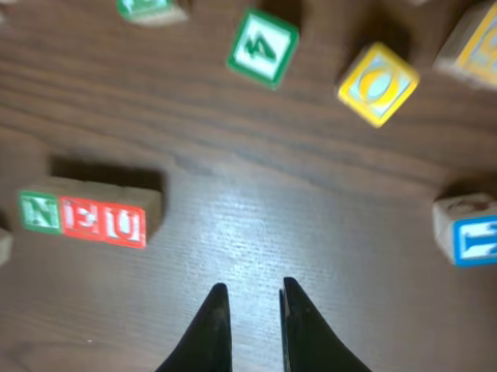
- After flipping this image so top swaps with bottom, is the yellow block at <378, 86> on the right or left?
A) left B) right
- B) right
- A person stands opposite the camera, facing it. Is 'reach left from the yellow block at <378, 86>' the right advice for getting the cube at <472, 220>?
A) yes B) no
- A) yes
